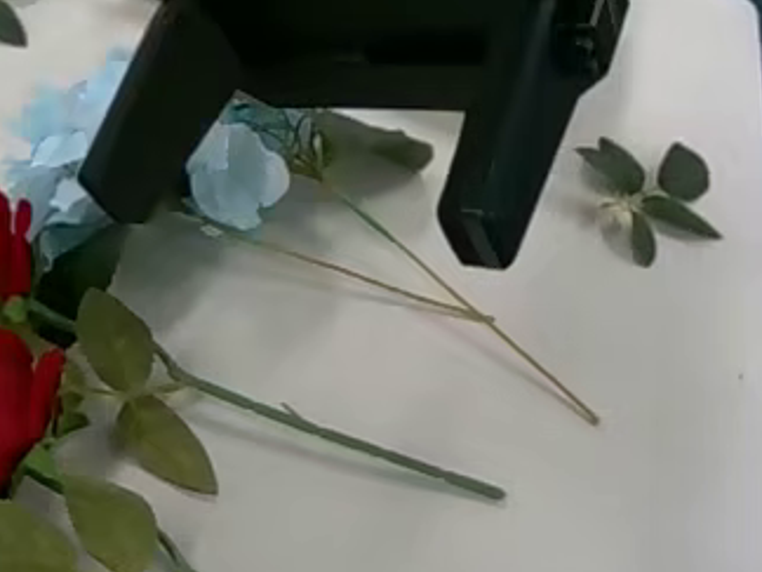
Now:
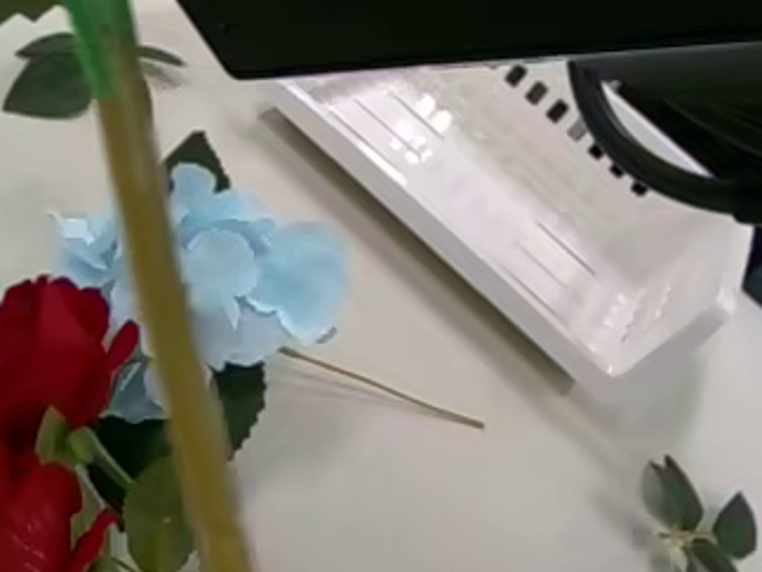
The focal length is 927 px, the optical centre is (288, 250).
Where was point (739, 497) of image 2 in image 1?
[677, 146]
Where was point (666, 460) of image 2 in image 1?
[601, 141]
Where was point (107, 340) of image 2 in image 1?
[12, 223]
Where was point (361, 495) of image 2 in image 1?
[306, 271]
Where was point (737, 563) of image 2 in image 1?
[691, 205]
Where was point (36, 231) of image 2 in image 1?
out of view
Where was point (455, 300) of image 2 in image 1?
hidden
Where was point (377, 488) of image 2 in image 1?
[321, 260]
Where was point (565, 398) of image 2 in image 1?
hidden
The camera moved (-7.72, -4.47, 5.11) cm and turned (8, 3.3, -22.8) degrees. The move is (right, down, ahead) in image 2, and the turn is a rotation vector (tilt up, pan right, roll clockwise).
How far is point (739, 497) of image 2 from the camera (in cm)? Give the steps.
Match in image 1: (677, 146)
Lens distortion: small
Without the rotation = (677, 146) rotated by (-8, -3.3, 22.8) degrees = (603, 419)
Parallax in x = 603 - 739 = -136 px
Pixels from centre = 603 - 288 = 315 px
Depth = (focal length × move right - pixels from centre × move ahead) / parallax = (927 × (-7.72) - 315 × 5.11) / (-136) = (-7156.44 - 1609.65) / (-136) = -8766.09 / (-136) = 64.5 cm
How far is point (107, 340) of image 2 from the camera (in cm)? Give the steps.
Match in image 1: (12, 223)
Lens distortion: small
Without the rotation = (12, 223) rotated by (-8, -3.3, 22.8) degrees = (-38, 233)
Parallax in x = -38 - 107 = -145 px
Pixels from centre = -38 - 288 = -326 px
Depth = (focal length × move right - pixels from centre × move ahead) / parallax = (927 × (-7.72) - (-326) × 5.11) / (-145) = (-7156.44 - (-1665.86)) / (-145) = -5490.58 / (-145) = 37.9 cm
